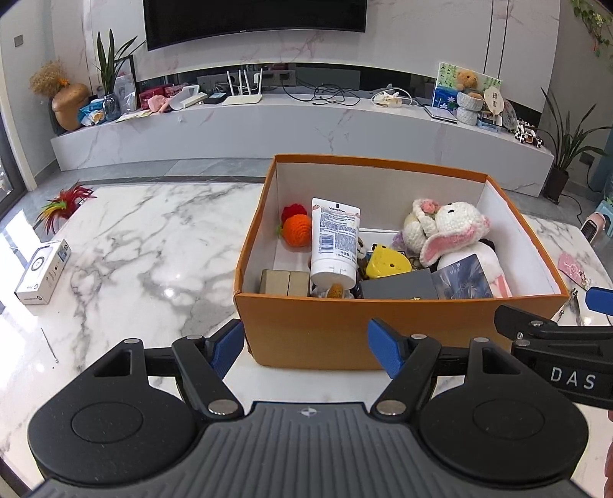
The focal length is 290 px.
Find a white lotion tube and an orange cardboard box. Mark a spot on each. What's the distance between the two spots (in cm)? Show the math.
White lotion tube: pixel (334, 243), depth ≈ 27.3 cm
Orange cardboard box: pixel (318, 330), depth ≈ 20.6 cm
Gap in the image plane ≈ 6.9 cm
Depth gap = 27.3 - 20.6 = 6.7 cm
Straight-line distance = sqrt(gap in the image plane^2 + depth gap^2) = sqrt(6.9^2 + 6.7^2) = 9.6 cm
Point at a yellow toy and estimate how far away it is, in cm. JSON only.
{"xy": [387, 262], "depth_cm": 31.1}
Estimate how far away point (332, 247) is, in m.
0.269
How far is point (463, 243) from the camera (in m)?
0.280
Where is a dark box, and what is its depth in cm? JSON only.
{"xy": [399, 289], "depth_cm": 26.3}
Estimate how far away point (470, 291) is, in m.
0.249
